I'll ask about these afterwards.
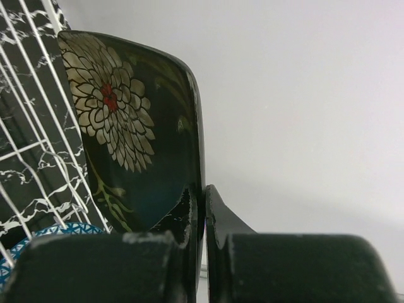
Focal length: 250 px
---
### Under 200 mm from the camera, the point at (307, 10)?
No

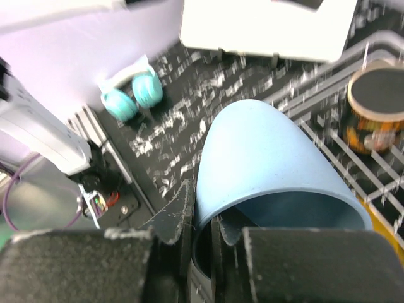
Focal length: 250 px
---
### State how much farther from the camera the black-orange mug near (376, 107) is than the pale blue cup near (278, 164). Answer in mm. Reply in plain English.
The depth of the black-orange mug near (376, 107) exceeds that of the pale blue cup near (278, 164) by 259 mm.

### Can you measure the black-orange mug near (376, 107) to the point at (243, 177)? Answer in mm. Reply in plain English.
The distance of the black-orange mug near (376, 107) from the point at (243, 177) is about 360 mm.

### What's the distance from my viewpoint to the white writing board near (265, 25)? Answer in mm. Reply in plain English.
Seen from the camera, the white writing board near (265, 25) lies at a depth of 586 mm.

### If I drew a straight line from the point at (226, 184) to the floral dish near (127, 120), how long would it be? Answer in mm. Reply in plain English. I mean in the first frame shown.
Measured point to point, the point at (226, 184) and the floral dish near (127, 120) are 359 mm apart.

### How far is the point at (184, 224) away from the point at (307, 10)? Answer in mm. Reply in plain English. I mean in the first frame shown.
The real-world distance between the point at (184, 224) and the point at (307, 10) is approximately 300 mm.

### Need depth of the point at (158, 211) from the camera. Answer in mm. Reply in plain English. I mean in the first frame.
The distance from the camera to the point at (158, 211) is 171 mm.

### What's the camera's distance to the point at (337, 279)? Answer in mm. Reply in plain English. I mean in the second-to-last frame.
From the lens, the point at (337, 279) is about 29 mm away.

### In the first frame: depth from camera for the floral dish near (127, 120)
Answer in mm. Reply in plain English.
The scene depth at the floral dish near (127, 120) is 159 mm.

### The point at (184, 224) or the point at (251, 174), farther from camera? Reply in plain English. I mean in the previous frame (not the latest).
Comparing how far the point at (184, 224) and the point at (251, 174) are from the camera, the farther is the point at (251, 174).

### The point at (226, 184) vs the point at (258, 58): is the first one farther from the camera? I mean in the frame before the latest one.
Yes

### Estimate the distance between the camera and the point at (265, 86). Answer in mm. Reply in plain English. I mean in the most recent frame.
The estimated depth of the point at (265, 86) from the camera is 596 mm.

